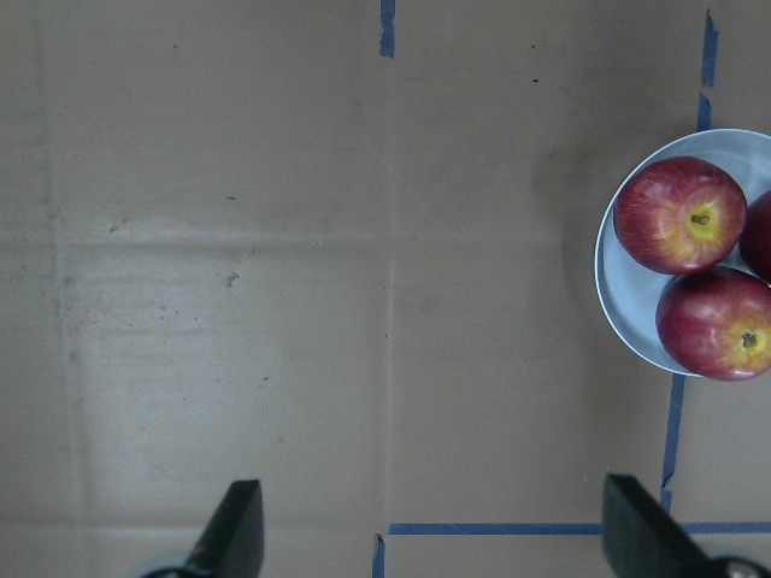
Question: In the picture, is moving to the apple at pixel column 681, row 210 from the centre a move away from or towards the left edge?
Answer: away from

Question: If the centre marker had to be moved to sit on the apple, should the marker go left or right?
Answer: right

